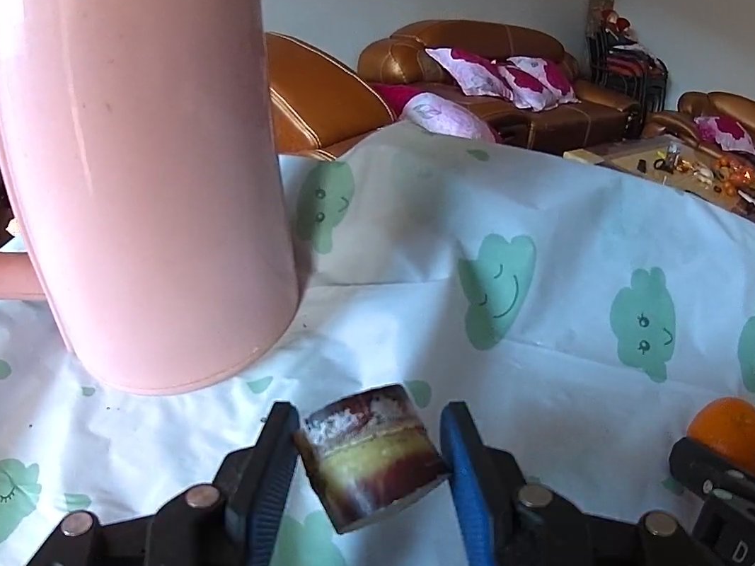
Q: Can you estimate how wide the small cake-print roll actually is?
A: Around 3.1 cm
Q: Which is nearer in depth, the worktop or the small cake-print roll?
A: The small cake-print roll
